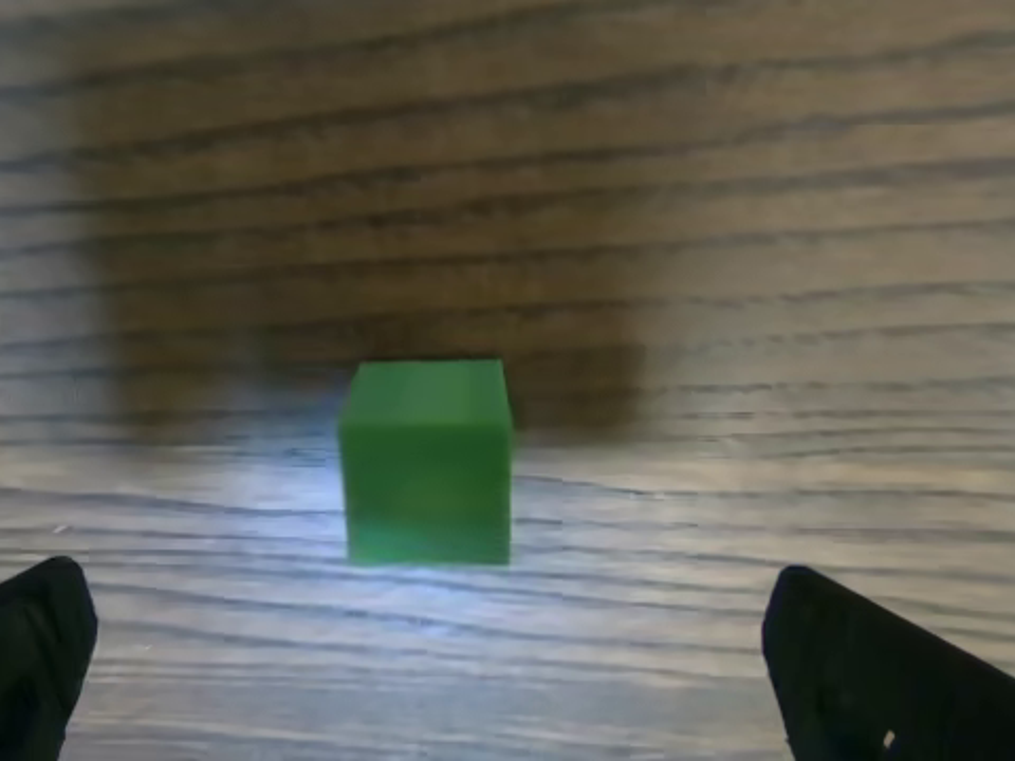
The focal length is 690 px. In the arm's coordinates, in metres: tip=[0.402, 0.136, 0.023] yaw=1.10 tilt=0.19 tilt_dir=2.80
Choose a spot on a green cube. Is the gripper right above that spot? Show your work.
Green cube: at (423, 423)
Going straight down, the gripper lands at: (428, 561)
Gap right in the picture: about -0.002 m
Gap up in the picture: about 0.023 m
Picture right, in the arm's axes = (cos(yaw), sin(yaw)) = (cos(1.10), sin(1.10)) = (0.454, 0.891)
Picture up, in the arm's axes = (-sin(yaw), cos(yaw)) = (-0.891, 0.454)
Move = gap right * picture right + gap up * picture up = -0.002 * (0.454, 0.891) + 0.023 * (-0.891, 0.454) = (-0.021, 0.009) m
Target = tip + move = (0.402, 0.136) + (-0.021, 0.009) = (0.381, 0.145) m
Distance to move = sqrt((-0.021)^2 + 0.009^2) = 0.023 m
Lined up (within 0.02 m)? 0.023 >= 0.02, so no
